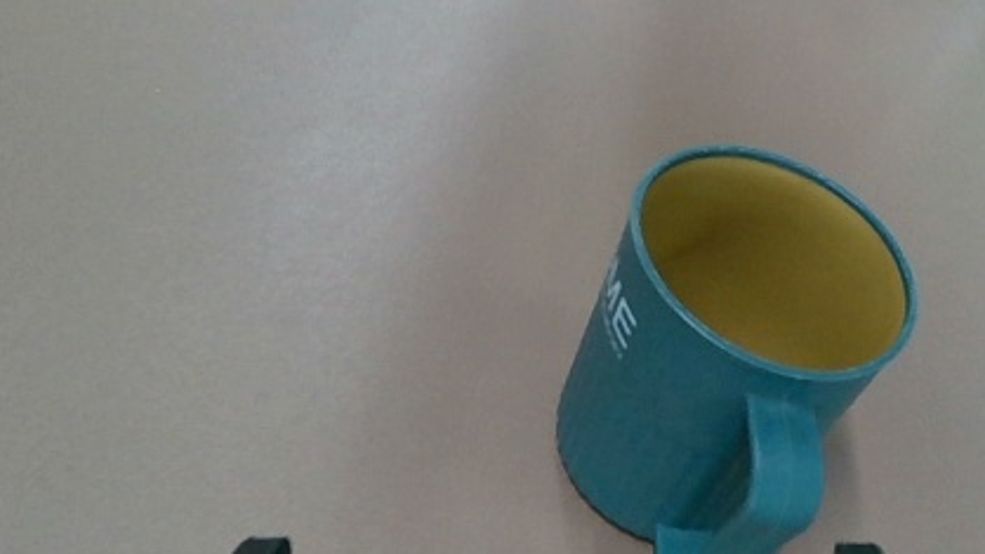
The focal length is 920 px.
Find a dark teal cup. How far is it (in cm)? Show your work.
Pixel: (755, 300)
Opposite edges: (632, 531), (820, 174)
Span in the image = √((820 - 632)² + (531 - 174)²) = 403 px
True span ≈ 11.6 cm
Distance from the camera = focal length · true span / span in the image = 920 · 11.6 / 403 = 26.5 cm
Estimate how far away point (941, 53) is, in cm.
56.9
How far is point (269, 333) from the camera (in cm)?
28.4
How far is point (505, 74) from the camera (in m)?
0.42
